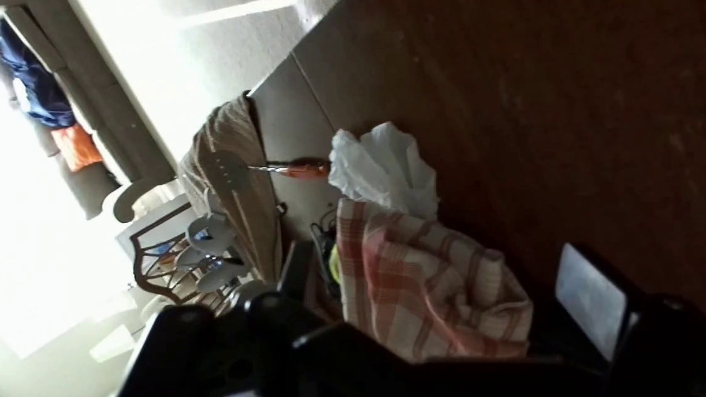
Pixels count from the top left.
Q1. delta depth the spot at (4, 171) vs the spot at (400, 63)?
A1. 421.1 centimeters

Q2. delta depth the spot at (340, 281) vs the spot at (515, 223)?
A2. 9.2 centimeters

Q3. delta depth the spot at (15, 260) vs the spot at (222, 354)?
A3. 455.5 centimeters

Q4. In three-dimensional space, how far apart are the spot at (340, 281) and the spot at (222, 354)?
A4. 33.5 centimeters

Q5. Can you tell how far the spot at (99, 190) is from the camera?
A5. 514.8 centimeters

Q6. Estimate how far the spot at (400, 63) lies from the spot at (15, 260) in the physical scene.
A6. 561.5 centimeters

